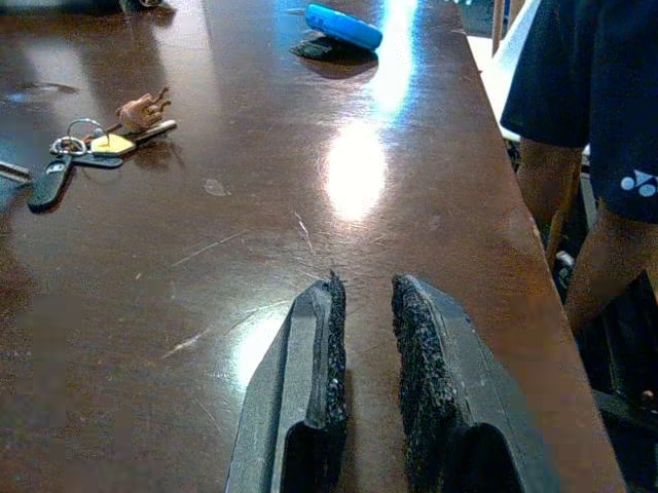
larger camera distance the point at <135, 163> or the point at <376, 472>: point at <135, 163>
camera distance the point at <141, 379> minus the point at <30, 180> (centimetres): -8
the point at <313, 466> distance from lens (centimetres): 7
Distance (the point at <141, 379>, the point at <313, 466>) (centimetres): 8
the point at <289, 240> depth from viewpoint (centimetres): 17
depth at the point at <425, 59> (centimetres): 36
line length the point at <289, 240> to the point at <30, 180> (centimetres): 14
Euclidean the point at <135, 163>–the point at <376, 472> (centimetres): 19
